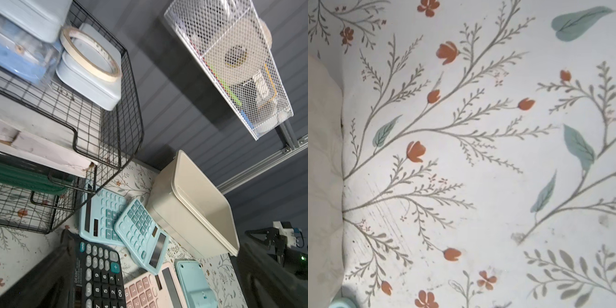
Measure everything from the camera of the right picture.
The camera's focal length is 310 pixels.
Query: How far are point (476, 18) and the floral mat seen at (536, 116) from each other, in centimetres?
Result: They're about 8.0 cm apart.
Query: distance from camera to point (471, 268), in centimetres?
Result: Depth: 24.1 cm.
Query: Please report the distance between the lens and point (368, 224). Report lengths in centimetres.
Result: Point (368, 224) sits about 24.7 cm away.
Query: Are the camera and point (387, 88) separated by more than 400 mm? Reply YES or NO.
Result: NO
